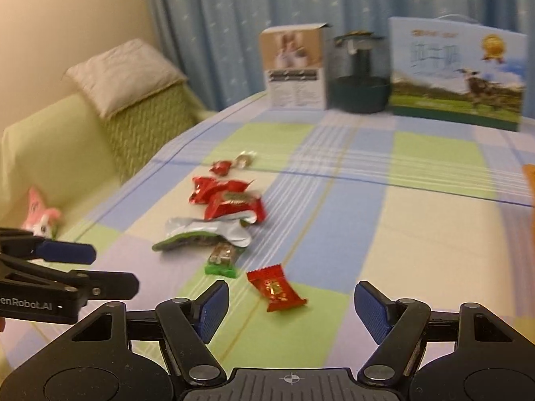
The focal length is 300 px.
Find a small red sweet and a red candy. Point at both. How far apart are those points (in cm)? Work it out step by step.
Small red sweet: pixel (226, 203), depth ≈ 31.7 cm
Red candy: pixel (271, 282), depth ≈ 23.8 cm
Offset across the image ≈ 8.5 cm
Depth offset = 31.7 - 23.8 = 7.9 cm
Distance = √(offset across the image² + depth offset²) = √(8.5² + 7.9²) = 11.6 cm
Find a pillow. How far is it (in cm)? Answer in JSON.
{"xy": [129, 73], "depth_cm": 102.6}
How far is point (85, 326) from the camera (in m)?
0.069
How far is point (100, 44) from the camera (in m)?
1.094
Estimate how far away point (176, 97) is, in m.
1.185
